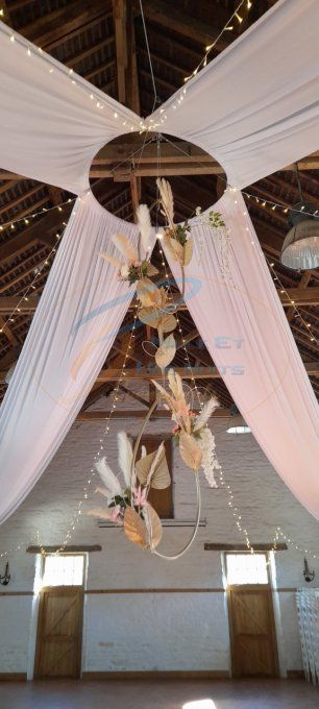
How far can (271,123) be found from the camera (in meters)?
2.26

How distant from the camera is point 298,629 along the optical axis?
332 inches

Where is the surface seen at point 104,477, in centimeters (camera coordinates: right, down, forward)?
(-17, 38, 160)

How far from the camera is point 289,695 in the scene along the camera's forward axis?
6941 millimetres

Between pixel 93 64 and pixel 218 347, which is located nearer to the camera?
pixel 218 347

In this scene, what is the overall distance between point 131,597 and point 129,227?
7163 millimetres

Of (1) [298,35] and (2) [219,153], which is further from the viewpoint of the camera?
(2) [219,153]

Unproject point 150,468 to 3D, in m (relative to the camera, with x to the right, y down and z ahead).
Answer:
(-0.03, 0.34, 1.55)

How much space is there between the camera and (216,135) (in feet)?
8.29

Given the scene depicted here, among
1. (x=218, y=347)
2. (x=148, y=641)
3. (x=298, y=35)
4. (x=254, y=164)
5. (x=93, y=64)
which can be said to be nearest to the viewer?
(x=298, y=35)

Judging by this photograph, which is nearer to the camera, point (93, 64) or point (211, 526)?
point (93, 64)

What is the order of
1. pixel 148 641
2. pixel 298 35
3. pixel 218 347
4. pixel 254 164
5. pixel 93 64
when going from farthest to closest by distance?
1. pixel 148 641
2. pixel 93 64
3. pixel 218 347
4. pixel 254 164
5. pixel 298 35

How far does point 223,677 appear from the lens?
827 cm

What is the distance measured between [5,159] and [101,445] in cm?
768

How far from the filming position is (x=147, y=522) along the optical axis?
61.1 inches

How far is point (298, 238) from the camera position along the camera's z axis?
133 inches

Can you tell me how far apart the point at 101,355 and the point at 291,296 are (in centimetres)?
288

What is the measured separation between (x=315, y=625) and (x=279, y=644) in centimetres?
114

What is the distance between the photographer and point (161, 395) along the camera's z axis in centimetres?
169

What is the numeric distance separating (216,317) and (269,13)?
173cm

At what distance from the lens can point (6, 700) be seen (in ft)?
22.6

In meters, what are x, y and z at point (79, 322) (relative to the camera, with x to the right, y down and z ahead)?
(-0.49, -0.19, 3.18)

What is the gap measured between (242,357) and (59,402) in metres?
1.12
